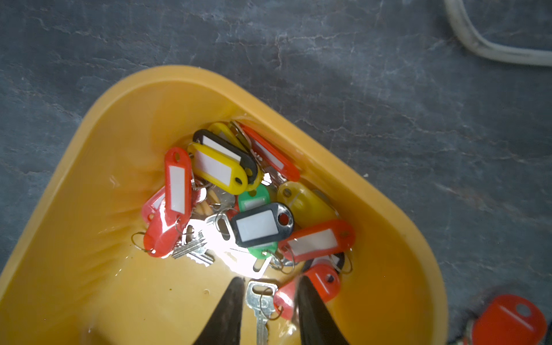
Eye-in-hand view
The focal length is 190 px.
If someone who confuses left with right were asked to point at the object on the left here, which would they point at, the red key tag @ 177,158 or the red-tagged key @ 326,239?
[A] the red key tag
[B] the red-tagged key
[B] the red-tagged key
From the camera's view, which way, right or left, would the red key tag @ 177,158 need to slide to meet the gripper?
[A] right
[B] left
[A] right
